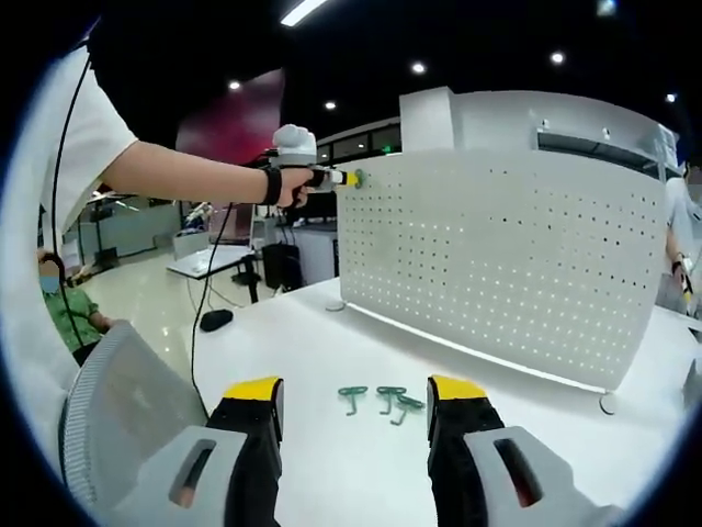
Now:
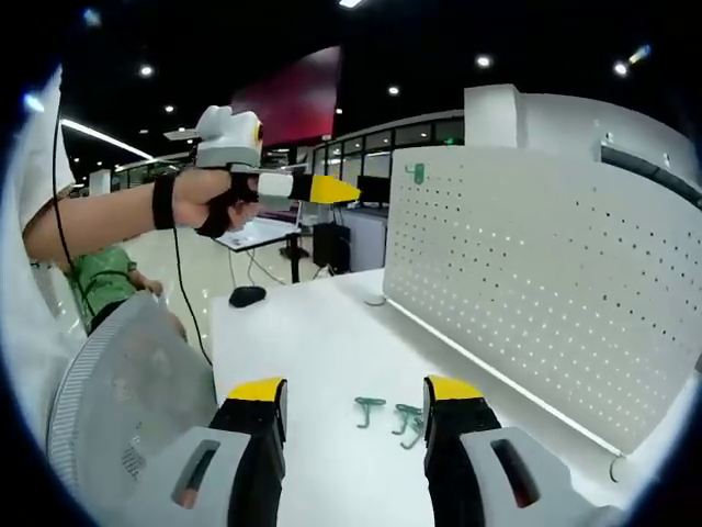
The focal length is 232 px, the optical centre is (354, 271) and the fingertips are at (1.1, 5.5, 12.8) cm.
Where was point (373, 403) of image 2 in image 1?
[356, 392]
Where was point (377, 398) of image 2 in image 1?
[359, 386]
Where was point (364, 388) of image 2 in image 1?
[346, 378]
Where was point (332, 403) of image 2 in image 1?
[318, 398]
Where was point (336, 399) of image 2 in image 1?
[320, 394]
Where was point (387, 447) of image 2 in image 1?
[376, 428]
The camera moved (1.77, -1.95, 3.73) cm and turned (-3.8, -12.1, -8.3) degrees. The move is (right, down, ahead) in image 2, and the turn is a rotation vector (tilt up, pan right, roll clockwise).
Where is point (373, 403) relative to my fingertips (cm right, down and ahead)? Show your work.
Same point in image 1: (356, 392)
Lens distortion: too large to triangulate
Estimated depth ≈ 28.3 cm
Right of the camera ≈ 2.6 cm
Down from the camera ≈ 18.2 cm
From the fingertips = (right, down, depth) − fingertips = (2.6, 18.2, 28.3) − (1.1, 5.5, 12.8) = (1.5, 12.7, 15.5) cm
Between the fingers? no
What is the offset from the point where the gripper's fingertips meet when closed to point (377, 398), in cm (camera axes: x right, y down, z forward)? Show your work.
Same point in image 1: (359, 386)
Lens distortion: too large to triangulate
Estimated depth ≈ 29.9 cm
Right of the camera ≈ 3.3 cm
Down from the camera ≈ 18.4 cm
From the fingertips = (right, down, depth) − fingertips = (3.3, 18.4, 29.9) − (1.1, 5.5, 12.8) = (2.2, 12.9, 17.1) cm
Between the fingers? no
